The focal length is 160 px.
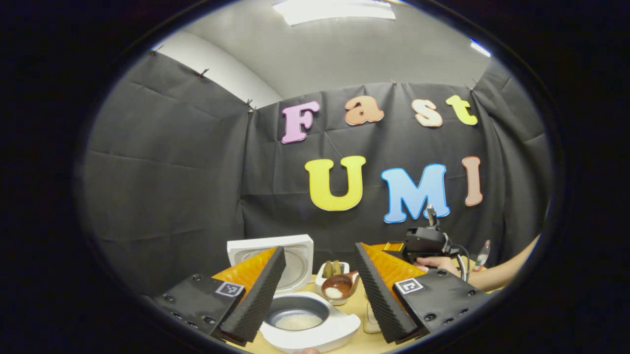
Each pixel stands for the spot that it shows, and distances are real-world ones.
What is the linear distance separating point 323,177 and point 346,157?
187mm

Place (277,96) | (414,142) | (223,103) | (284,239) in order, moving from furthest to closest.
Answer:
(277,96) > (223,103) > (414,142) > (284,239)

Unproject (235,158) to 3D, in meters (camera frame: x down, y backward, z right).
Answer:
(-0.155, -1.008, -0.577)

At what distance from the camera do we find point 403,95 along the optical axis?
81.5cm

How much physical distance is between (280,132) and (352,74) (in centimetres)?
188.7

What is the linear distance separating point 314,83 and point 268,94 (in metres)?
0.810

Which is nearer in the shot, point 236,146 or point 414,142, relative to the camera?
point 414,142

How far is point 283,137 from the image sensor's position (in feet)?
3.439

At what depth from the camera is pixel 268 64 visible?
1707mm

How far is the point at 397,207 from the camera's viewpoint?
717 millimetres

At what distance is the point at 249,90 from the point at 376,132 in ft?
6.306

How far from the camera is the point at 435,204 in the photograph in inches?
24.76

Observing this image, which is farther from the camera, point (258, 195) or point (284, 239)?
point (258, 195)

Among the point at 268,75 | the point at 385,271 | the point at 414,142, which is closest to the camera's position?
the point at 385,271

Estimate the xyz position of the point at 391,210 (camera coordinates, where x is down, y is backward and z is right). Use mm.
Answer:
(194, -730, 388)

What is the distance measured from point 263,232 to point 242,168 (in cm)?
53.8

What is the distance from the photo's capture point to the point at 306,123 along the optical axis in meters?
1.020

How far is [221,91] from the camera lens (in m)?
0.878

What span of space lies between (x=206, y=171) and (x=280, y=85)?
2.340 meters

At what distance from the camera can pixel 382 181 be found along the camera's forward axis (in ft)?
2.564

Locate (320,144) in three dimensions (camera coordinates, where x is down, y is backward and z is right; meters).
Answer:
(-0.233, -0.956, 0.029)

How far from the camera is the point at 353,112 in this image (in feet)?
3.037

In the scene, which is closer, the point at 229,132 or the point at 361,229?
the point at 361,229
